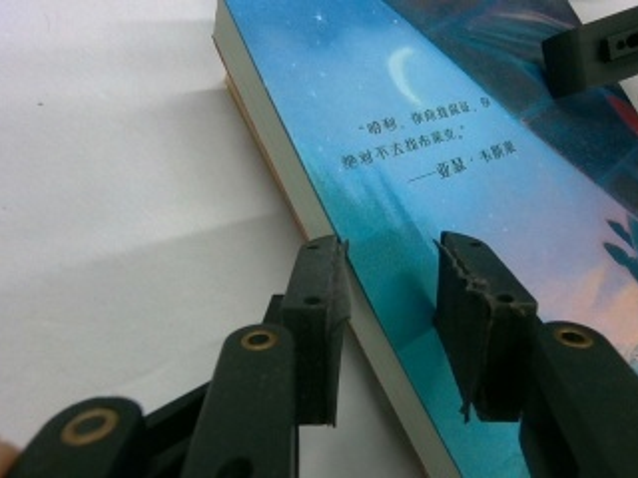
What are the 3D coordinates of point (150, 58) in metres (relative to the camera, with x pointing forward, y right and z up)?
(0.144, -0.054, 0.058)

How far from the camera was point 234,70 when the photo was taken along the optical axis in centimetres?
12.0

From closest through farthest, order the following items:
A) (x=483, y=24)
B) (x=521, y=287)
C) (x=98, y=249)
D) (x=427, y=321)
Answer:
(x=521, y=287)
(x=427, y=321)
(x=98, y=249)
(x=483, y=24)

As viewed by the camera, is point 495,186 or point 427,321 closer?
point 427,321

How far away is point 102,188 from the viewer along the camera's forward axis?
4.89 inches

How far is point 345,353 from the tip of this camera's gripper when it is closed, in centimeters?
3.7

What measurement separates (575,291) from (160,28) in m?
0.16

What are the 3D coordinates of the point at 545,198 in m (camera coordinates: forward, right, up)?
(0.135, 0.074, 0.013)

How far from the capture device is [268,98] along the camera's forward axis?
104mm

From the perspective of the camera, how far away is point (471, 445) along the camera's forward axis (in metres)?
0.09

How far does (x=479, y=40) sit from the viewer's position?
0.15 m

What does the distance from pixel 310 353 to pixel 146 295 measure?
6.5 cm

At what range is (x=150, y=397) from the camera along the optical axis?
0.11 meters

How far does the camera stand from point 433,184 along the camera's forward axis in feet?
0.37

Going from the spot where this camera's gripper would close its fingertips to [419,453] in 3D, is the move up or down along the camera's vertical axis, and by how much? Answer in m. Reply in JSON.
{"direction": "down", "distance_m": 0.044}

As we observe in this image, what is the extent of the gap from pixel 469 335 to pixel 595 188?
0.11 meters

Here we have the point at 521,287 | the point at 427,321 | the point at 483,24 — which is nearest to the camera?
the point at 521,287

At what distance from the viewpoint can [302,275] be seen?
0.08m

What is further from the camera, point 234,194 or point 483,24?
point 483,24

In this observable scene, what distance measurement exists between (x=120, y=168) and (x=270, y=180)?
44 mm

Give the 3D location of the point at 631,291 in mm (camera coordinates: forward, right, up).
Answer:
(135, 104, -18)

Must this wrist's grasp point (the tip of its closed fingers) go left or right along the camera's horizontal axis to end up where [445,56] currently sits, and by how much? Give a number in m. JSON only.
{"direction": "right", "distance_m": 0.022}

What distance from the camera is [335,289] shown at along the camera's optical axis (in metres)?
0.08

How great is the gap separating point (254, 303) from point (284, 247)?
20 mm

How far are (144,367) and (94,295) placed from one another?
0.02m

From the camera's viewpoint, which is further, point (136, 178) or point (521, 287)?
point (136, 178)

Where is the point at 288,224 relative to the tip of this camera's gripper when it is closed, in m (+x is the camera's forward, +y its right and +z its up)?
(0.030, -0.030, 0.011)
